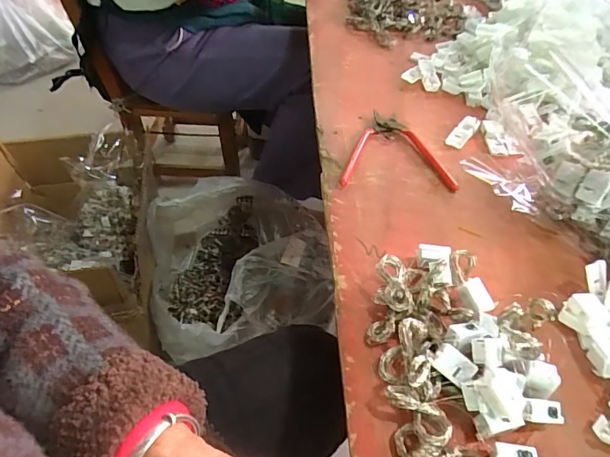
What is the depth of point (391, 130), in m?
0.496
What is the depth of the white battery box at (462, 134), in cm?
51.8
